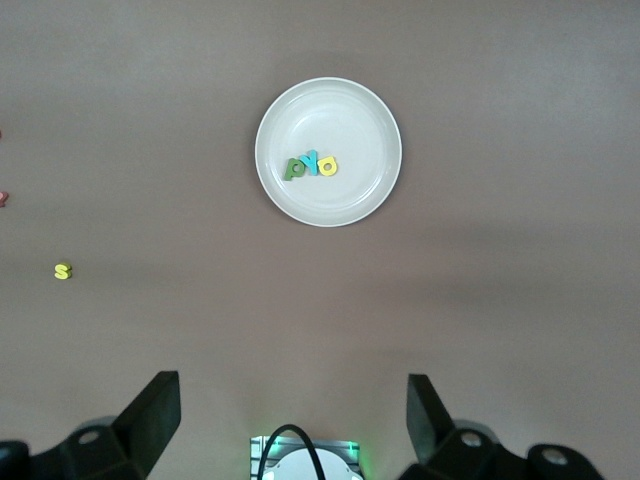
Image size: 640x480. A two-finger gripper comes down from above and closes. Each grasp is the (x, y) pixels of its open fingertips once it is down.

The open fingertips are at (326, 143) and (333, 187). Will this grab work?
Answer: Yes

